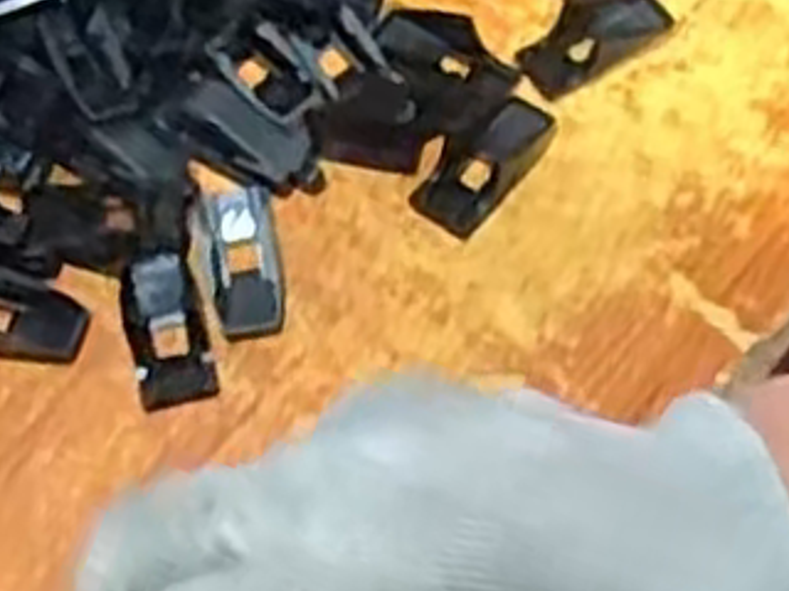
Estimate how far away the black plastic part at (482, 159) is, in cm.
41.0
